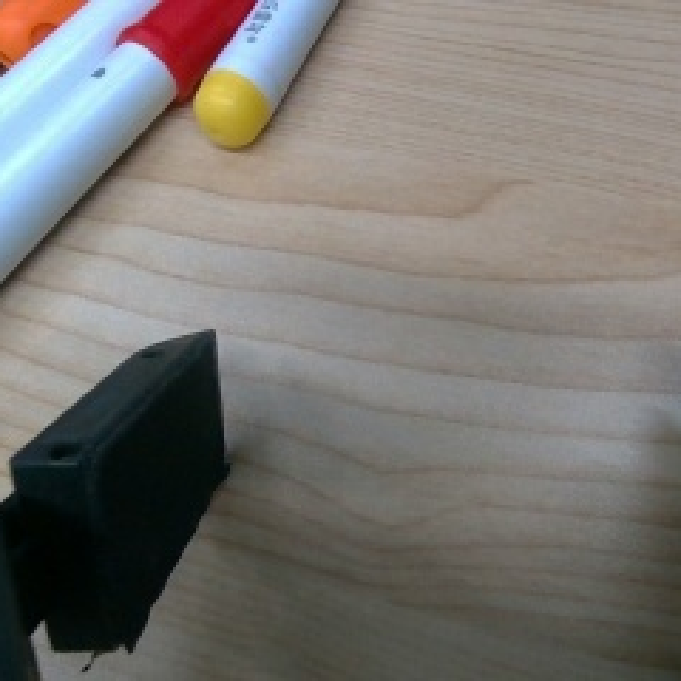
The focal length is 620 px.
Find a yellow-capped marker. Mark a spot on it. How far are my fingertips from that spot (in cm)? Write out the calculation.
Where the fingertips would meet: at (450, 376), depth ≈ 11.2 cm
Yellow-capped marker: at (251, 78), depth ≈ 12.7 cm
Ahead = object depth − fingertip depth = 12.7 − 11.2 = 1.5 cm
Right of the fingertips ≈ -4.0 cm
Down from the fingertips ≈ -6.0 cm
Distance = √(ahead² + right² + down²) = √(1.5² + (-4.0)² + (-6.0)²) = 7.4 cm
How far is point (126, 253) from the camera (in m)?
0.122
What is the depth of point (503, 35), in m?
0.152
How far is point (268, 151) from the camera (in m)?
0.135
